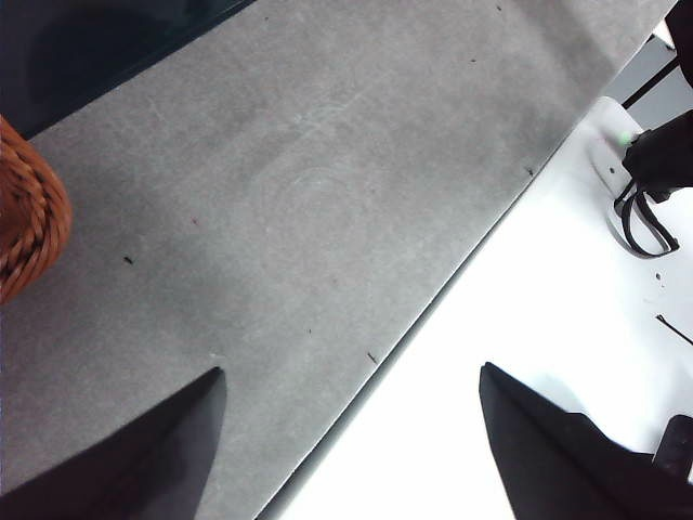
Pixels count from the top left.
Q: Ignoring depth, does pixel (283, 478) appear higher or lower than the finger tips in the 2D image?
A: lower
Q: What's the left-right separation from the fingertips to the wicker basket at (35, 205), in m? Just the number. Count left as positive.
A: +0.136
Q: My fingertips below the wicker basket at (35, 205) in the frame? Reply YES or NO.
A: YES
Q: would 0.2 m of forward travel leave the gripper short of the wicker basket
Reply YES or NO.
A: NO
